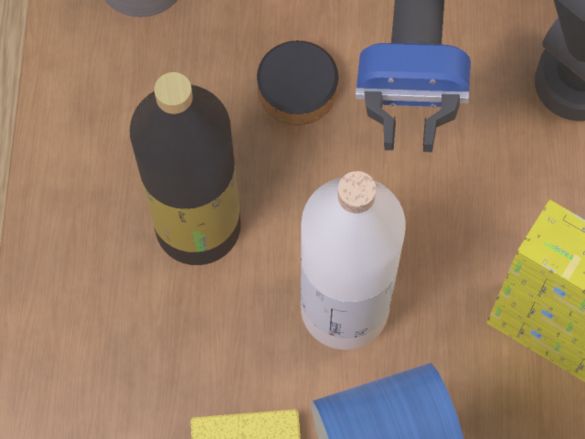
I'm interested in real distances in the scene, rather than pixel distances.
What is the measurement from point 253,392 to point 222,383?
0.03 m

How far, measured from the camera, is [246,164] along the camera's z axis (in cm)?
146.8

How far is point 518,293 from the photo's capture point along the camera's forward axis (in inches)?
50.66

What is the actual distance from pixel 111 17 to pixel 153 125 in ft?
1.24

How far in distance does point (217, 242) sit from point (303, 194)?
0.398ft

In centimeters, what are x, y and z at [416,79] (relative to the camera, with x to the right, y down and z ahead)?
(10.1, -11.4, 114.9)

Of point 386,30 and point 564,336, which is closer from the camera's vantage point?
point 564,336

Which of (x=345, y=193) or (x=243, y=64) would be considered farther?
(x=243, y=64)

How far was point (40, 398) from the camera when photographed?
1.38 m

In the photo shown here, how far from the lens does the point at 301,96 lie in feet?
4.78

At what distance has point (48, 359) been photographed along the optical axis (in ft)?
4.57

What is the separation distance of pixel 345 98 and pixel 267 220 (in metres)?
0.16

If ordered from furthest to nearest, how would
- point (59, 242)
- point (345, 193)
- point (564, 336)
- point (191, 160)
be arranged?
point (59, 242) → point (564, 336) → point (191, 160) → point (345, 193)

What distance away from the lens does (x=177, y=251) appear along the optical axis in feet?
4.59

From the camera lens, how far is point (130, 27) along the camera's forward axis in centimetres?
152.6

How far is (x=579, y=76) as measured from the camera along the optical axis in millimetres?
1416

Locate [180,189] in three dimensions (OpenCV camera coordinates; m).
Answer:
(-0.098, -0.026, 1.241)
